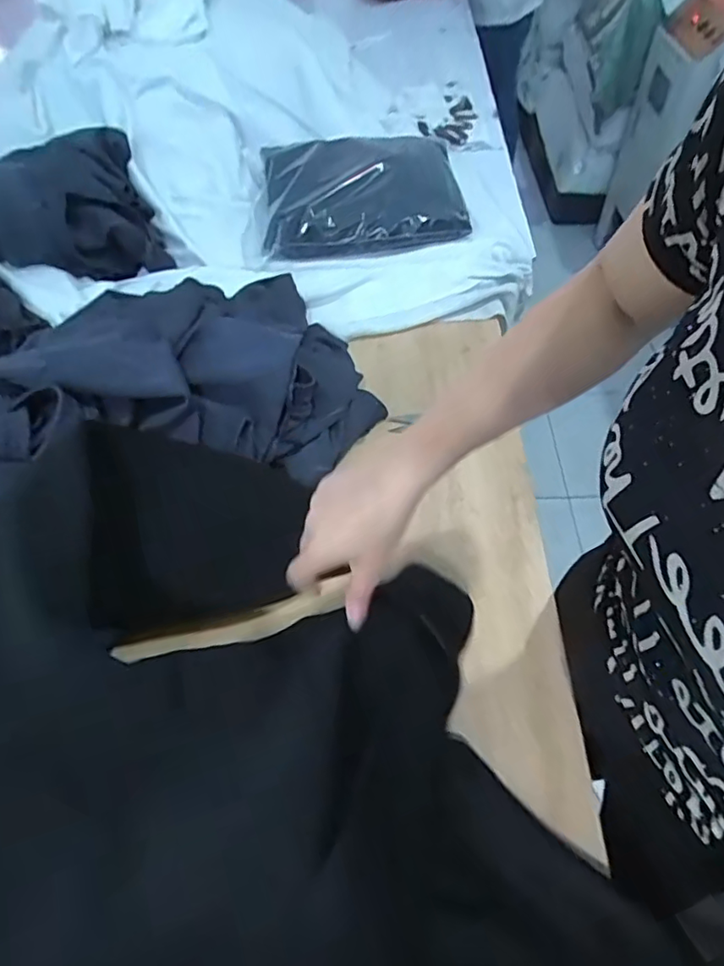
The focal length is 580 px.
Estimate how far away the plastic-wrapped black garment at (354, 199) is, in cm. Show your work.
Edge pixels: (266, 206), (462, 193)
Physical size ~ 32.4 cm
Apparent size = sqrt((462 - 266)**2 + (206 - 193)**2) = 196 px
Distance = focal length * physical size / apparent size = 580 * 32.4 / 196 = 95.9 cm
